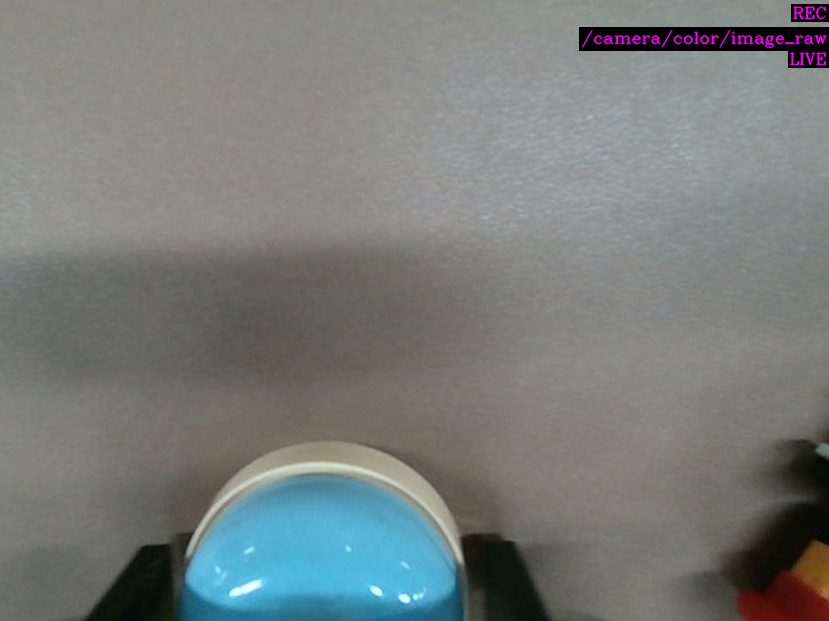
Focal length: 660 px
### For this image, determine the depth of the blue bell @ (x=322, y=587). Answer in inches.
4.6 in

